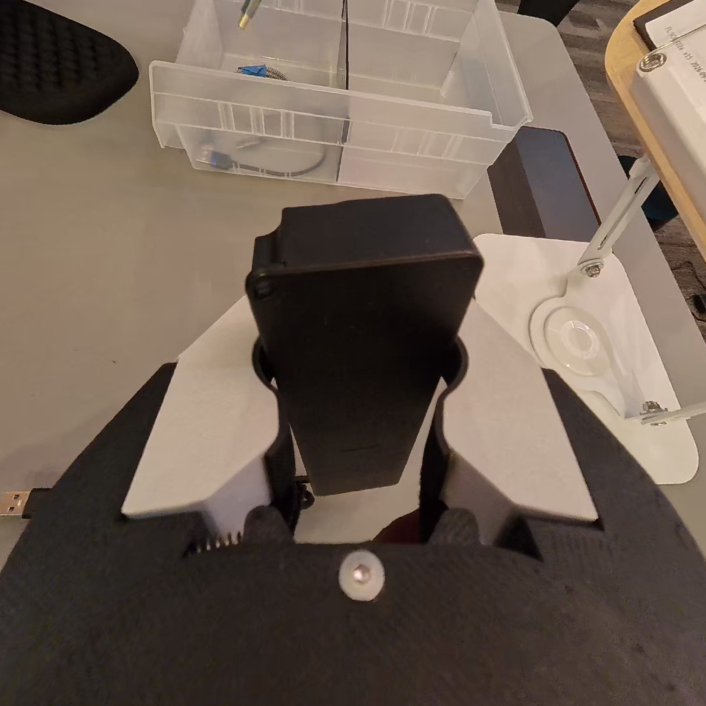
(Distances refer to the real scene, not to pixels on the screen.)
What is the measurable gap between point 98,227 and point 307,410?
29.6cm

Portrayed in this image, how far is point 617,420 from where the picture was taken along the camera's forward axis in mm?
302

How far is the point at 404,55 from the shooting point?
39.5 cm

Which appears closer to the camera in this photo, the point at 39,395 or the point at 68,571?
the point at 68,571

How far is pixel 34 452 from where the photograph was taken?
239mm

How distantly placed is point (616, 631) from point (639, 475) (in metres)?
0.031

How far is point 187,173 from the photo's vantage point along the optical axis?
0.331m

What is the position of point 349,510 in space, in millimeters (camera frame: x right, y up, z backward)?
(-2, -100, -255)

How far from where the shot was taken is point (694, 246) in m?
1.561

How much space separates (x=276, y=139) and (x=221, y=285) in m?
0.131

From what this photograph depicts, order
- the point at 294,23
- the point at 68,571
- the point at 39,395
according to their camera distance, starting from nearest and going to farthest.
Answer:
the point at 68,571 < the point at 39,395 < the point at 294,23

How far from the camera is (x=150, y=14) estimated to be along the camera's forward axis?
0.401m

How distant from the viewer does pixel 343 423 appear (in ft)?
0.379

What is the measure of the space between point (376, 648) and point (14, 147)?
1.473 ft

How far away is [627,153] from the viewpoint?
172.6 cm

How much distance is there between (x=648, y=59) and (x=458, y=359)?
227mm

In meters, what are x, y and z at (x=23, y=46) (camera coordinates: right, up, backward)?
(-0.310, 0.290, -0.331)

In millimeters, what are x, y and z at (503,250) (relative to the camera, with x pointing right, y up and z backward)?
(145, 101, -349)

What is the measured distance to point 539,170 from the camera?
405mm

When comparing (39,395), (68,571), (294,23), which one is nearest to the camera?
(68,571)

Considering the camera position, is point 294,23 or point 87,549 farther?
point 294,23

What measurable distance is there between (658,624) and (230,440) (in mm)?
70
